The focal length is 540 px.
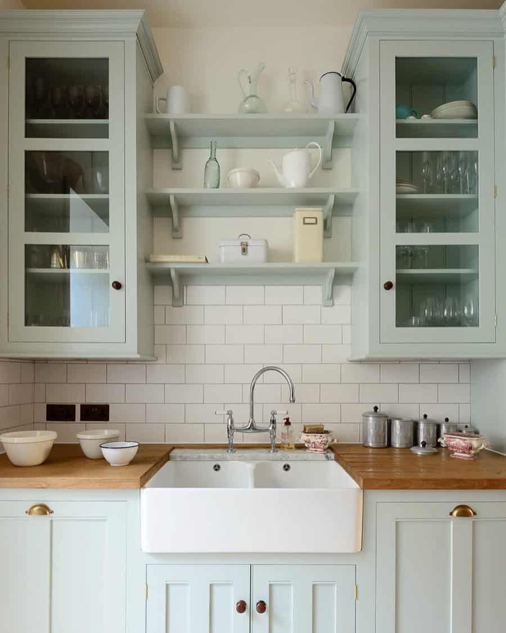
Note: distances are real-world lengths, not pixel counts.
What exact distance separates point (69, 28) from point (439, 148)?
61.8 inches

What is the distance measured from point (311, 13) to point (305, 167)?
2.56 ft

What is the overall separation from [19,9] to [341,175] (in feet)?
5.36

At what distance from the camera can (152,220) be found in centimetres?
254

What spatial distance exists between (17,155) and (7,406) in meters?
1.04

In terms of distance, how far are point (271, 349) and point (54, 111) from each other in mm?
1373

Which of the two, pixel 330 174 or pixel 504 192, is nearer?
pixel 504 192

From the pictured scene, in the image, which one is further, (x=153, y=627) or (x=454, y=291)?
(x=454, y=291)

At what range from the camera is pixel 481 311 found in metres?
2.16

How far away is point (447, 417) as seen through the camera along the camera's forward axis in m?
2.52

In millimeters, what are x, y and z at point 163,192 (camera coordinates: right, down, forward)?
(-384, -533, 2307)

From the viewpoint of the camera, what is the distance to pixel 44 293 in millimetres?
2137

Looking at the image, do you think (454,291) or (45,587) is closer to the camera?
(45,587)

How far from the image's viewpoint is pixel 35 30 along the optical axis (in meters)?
2.15

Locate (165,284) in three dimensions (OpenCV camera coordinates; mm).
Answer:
(-412, -148, 2523)

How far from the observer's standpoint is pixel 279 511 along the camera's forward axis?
1.79m

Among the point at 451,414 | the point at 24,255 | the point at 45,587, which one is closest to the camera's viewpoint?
the point at 45,587

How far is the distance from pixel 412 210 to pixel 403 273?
0.26m

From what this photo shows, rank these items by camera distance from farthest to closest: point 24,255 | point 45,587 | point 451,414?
point 451,414, point 24,255, point 45,587

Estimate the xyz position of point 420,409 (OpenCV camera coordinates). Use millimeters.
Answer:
(789, 440, 2525)

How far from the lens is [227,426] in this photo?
237cm

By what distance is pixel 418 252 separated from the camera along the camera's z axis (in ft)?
7.18

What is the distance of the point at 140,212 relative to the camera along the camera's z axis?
2.23m
